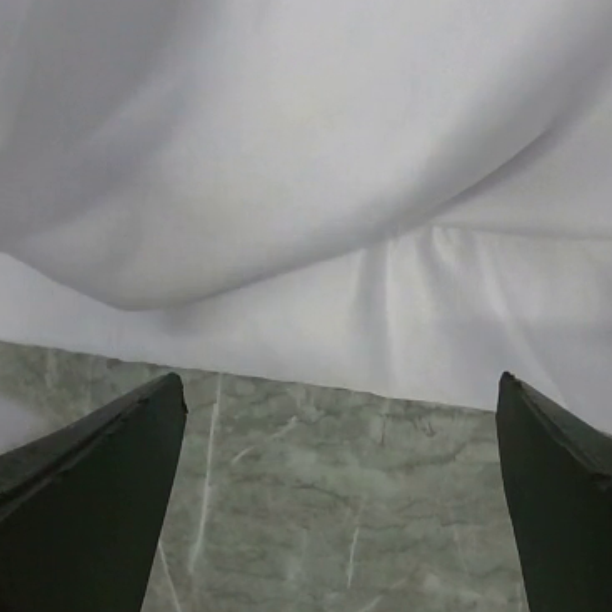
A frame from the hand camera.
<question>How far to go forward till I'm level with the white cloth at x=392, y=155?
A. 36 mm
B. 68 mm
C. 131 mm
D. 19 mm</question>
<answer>B</answer>
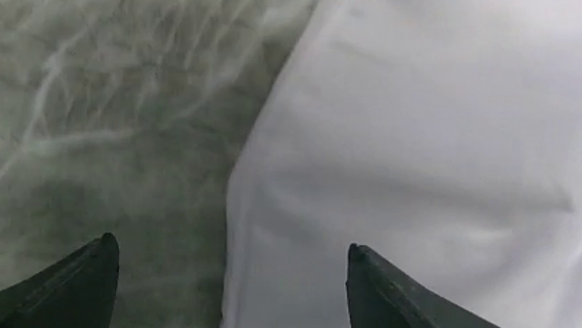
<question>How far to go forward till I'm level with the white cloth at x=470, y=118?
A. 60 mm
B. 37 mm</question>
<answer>B</answer>
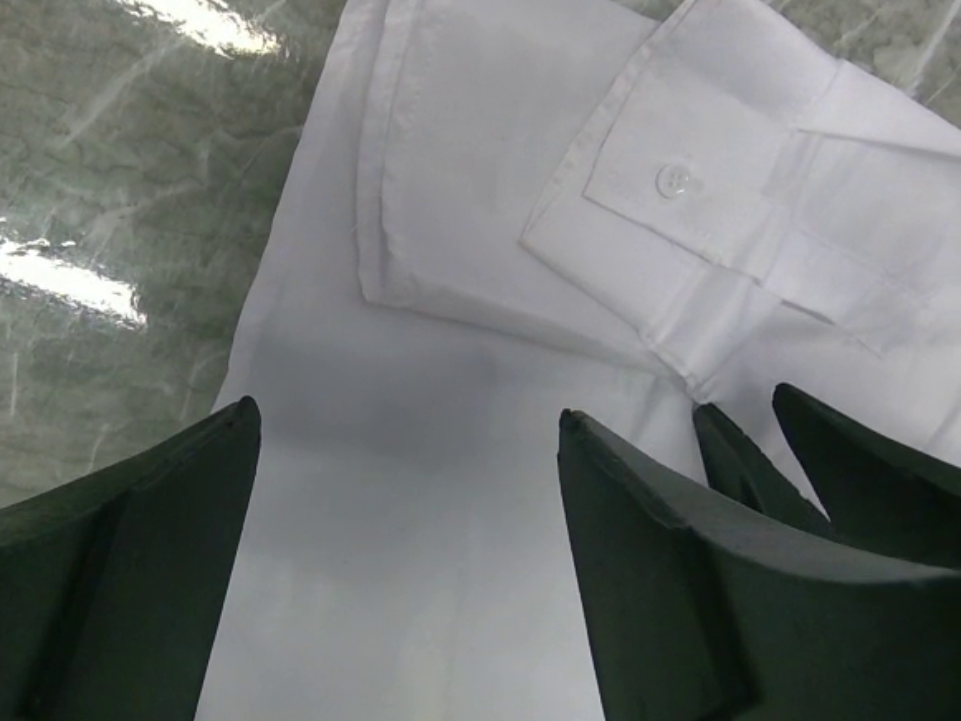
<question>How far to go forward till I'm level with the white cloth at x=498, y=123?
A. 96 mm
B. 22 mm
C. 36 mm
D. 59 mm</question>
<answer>A</answer>
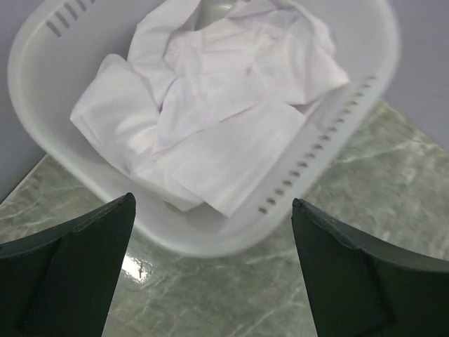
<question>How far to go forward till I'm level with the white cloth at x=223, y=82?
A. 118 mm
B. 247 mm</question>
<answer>B</answer>
